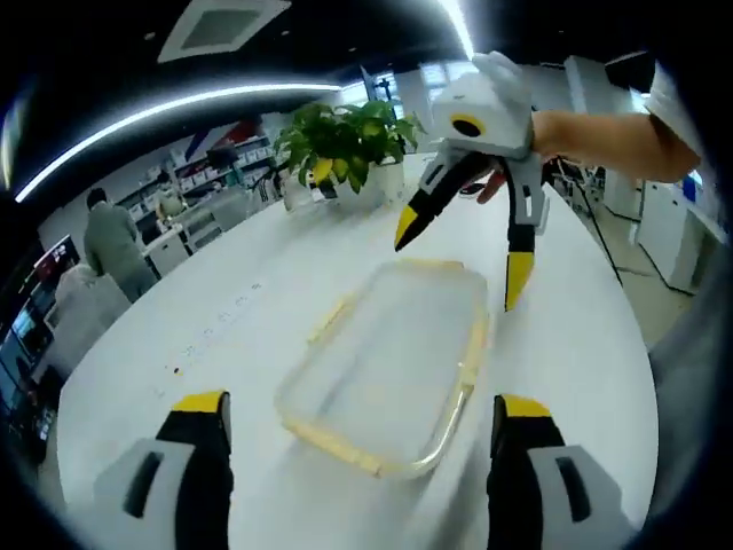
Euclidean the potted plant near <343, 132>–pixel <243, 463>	593 mm
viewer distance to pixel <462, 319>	246 mm
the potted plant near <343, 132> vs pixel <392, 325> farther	the potted plant near <343, 132>
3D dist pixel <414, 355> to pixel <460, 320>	68 mm
